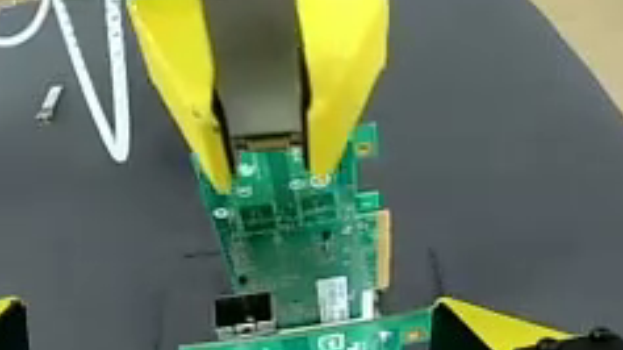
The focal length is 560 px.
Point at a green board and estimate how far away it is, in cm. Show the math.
Position in the image: (298, 230)
Edge pixels: (221, 249), (375, 218)
Apparent size = √((375 − 221)² + (249 − 218)²) = 157 px
Physical size ≈ 6.4 cm
Distance = focal length × physical size ÷ apparent size = 560 × 6.4 ÷ 157 = 22.8 cm
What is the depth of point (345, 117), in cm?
10.4
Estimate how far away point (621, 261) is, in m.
0.266
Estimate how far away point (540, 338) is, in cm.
7.9
